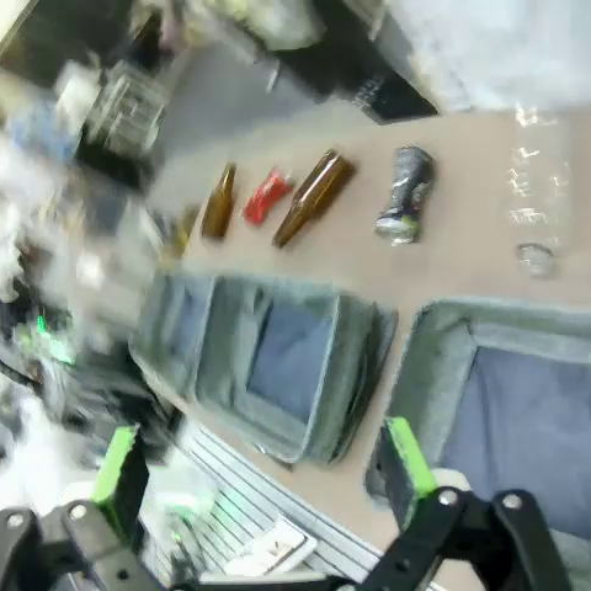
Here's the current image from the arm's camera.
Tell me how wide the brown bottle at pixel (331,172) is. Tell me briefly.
I'd estimate 6.0 cm.

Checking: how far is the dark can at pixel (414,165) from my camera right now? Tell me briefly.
Depth: 55.3 cm.

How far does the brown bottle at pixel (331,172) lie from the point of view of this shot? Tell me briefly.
The camera is 70.3 cm from the brown bottle at pixel (331,172).

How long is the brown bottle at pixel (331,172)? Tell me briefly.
I'd say 19.6 cm.

